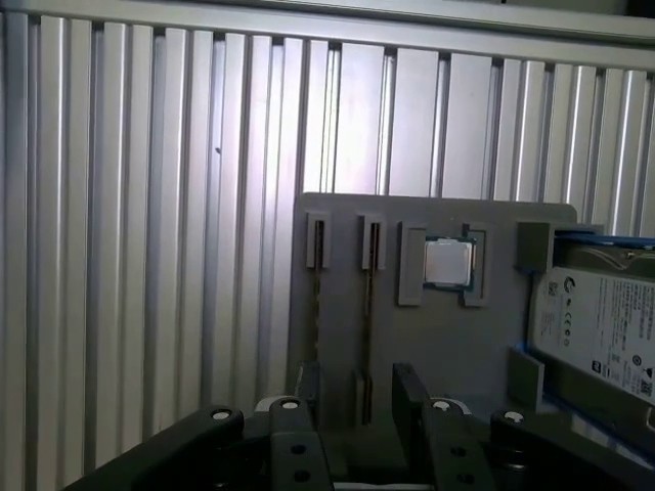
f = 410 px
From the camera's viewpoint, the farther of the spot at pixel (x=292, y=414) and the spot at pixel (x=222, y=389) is the spot at pixel (x=222, y=389).
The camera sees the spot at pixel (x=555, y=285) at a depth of 26 cm.
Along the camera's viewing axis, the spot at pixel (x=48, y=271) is 28 cm out.
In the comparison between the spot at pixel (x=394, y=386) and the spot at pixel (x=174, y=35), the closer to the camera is the spot at pixel (x=394, y=386).
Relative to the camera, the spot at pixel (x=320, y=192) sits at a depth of 28 cm.
